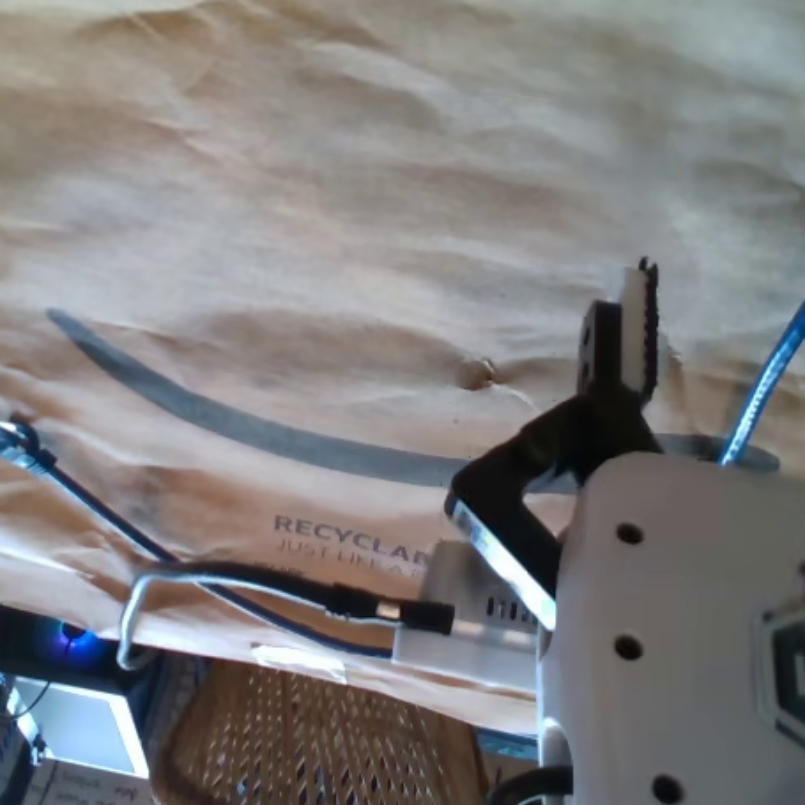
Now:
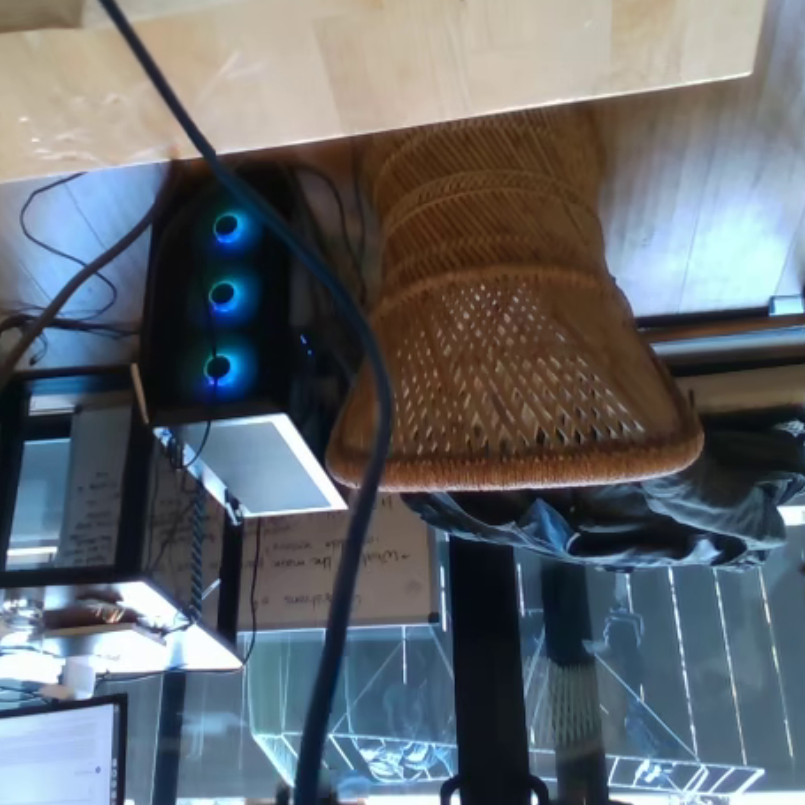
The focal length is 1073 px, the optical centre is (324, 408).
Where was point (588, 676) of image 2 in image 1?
out of view
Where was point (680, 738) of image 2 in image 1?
out of view
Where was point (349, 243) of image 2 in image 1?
hidden
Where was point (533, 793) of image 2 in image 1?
out of view
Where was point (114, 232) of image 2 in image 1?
hidden
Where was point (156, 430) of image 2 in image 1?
out of view
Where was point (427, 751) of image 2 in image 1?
out of view
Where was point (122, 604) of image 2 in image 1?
out of view
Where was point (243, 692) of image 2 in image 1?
out of view
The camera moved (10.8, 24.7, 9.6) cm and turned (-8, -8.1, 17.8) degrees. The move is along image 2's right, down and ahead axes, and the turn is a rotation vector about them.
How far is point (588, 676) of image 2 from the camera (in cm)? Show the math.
Same point in image 1: out of view, so can't triangulate
Estimated depth: about 280.9 cm
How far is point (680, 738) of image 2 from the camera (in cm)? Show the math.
Same point in image 1: out of view, so can't triangulate
Estimated depth: about 294.3 cm
